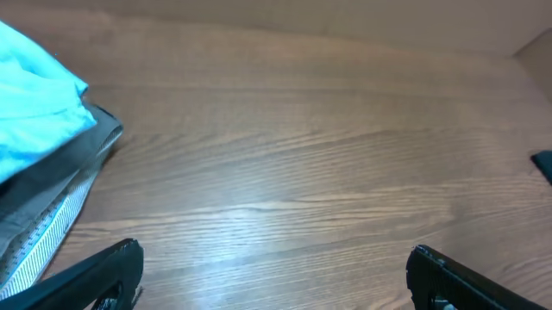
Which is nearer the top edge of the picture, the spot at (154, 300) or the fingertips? The fingertips
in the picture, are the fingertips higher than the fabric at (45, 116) No
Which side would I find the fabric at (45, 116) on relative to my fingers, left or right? Left
